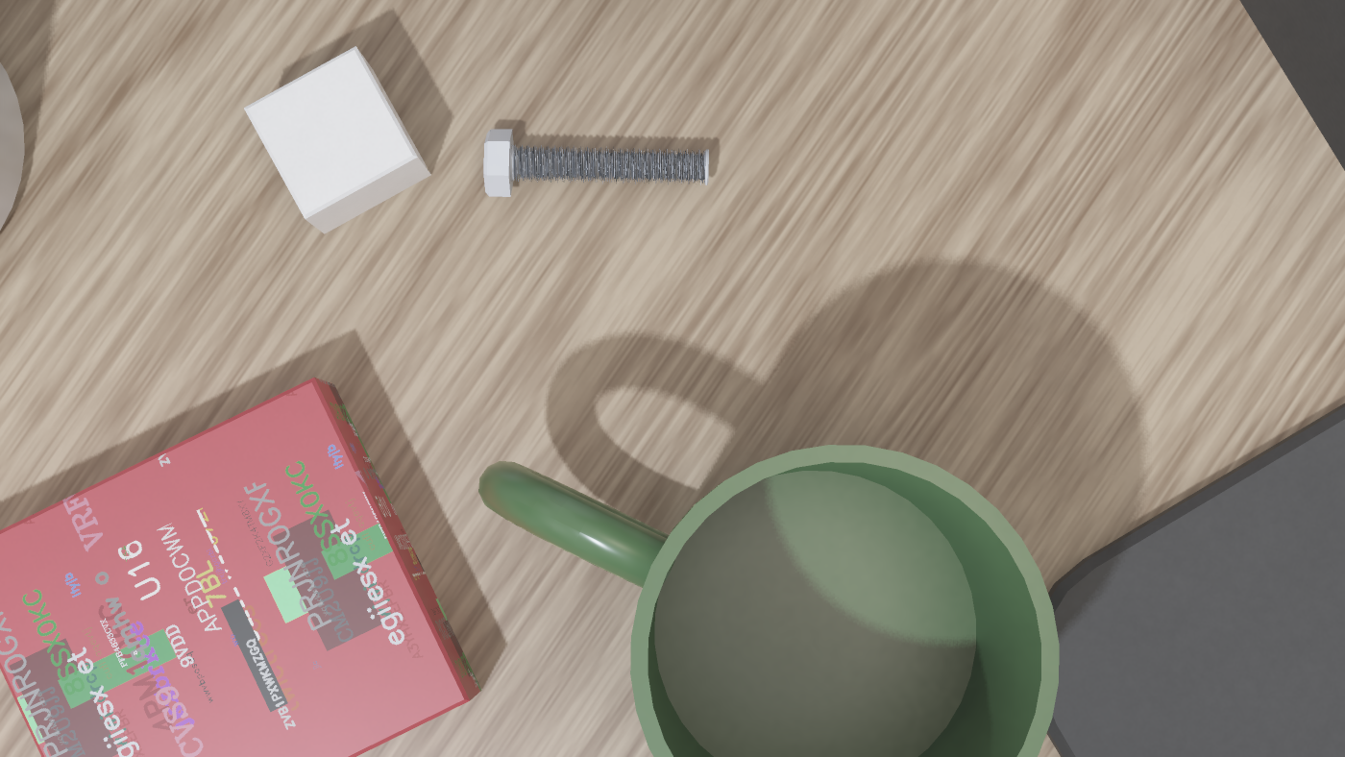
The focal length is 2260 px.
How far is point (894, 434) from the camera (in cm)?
48.1
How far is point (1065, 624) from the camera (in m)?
0.47
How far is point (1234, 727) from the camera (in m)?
0.47
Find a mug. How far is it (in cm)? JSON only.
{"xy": [820, 609], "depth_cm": 47.5}
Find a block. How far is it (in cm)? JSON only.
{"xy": [337, 141], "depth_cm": 45.9}
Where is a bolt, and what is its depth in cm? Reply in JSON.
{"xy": [581, 164], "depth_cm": 47.5}
